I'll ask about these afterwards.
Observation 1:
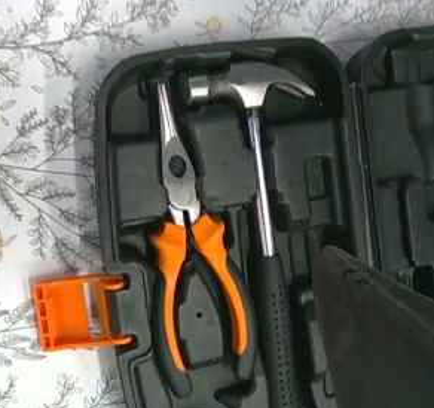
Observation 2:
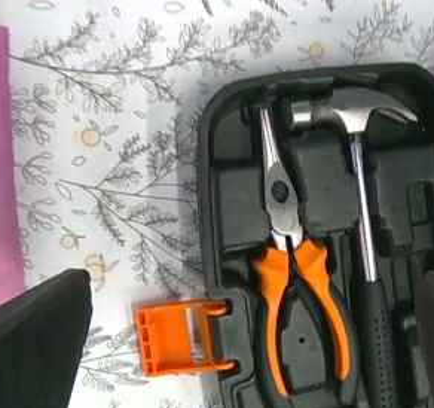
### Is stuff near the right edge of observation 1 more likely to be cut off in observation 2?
yes

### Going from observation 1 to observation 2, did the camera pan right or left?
left

